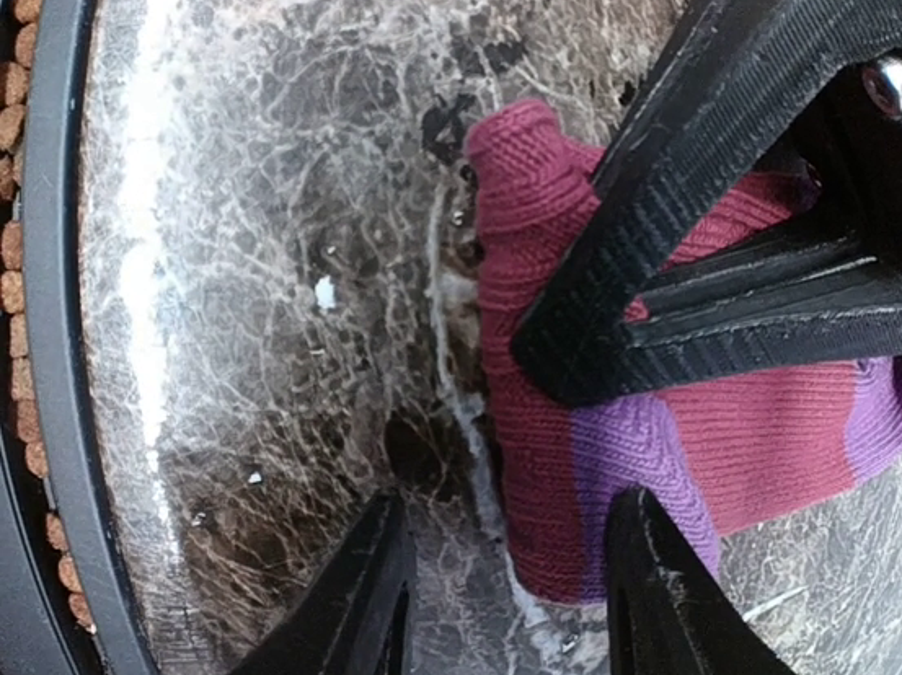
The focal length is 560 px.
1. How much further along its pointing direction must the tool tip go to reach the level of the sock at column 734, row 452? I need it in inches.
Estimated 1.0 inches.
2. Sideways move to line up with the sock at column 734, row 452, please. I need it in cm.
Looks like 4.7 centimetres to the right.
